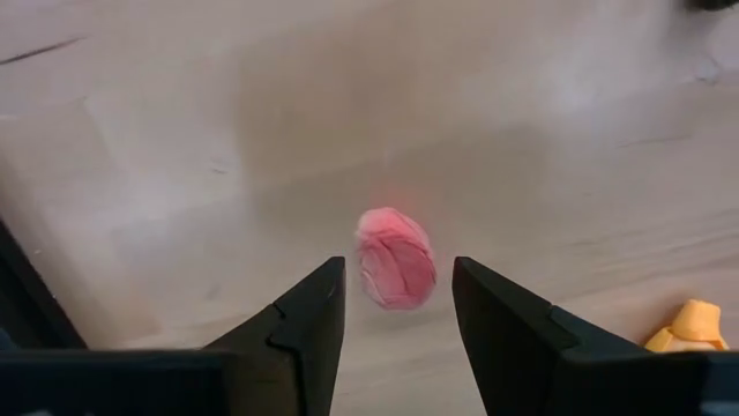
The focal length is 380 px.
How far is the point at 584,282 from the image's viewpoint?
0.140 metres

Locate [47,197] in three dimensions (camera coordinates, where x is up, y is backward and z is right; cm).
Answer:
(0.5, -13.4, -11.7)

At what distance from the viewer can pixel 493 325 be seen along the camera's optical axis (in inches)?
3.11

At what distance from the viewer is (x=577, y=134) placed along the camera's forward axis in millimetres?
120

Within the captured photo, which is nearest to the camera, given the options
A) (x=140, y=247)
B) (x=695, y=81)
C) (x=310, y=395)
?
(x=310, y=395)

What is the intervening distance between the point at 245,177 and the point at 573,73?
111 millimetres

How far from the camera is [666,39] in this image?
0.356 feet

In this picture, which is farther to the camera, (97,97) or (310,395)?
(97,97)

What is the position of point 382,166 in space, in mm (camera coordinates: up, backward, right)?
(15, -127, 4)

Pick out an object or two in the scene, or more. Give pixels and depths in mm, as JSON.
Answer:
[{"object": "pink berry", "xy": [395, 257], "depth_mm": 111}]

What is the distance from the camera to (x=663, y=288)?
14.0 cm

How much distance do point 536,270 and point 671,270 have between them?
4.9cm

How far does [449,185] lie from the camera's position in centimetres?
12.8

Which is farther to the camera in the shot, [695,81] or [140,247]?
[140,247]

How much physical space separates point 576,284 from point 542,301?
0.076 meters

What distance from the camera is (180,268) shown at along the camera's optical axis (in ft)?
0.473

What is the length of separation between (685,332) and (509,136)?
3.82 inches

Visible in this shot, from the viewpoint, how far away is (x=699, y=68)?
0.111m
